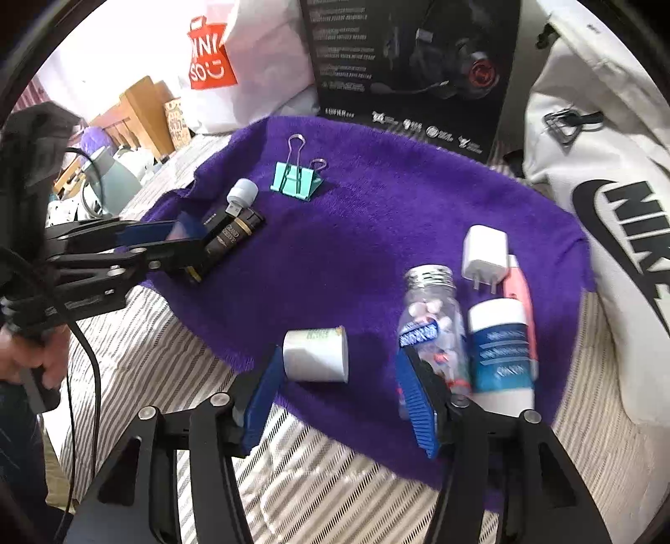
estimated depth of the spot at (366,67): 18.9 centimetres
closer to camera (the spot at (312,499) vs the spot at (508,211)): The spot at (312,499)
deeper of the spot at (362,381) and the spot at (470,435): The spot at (362,381)
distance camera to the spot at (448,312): 12.3 centimetres
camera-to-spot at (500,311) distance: 11.4 centimetres
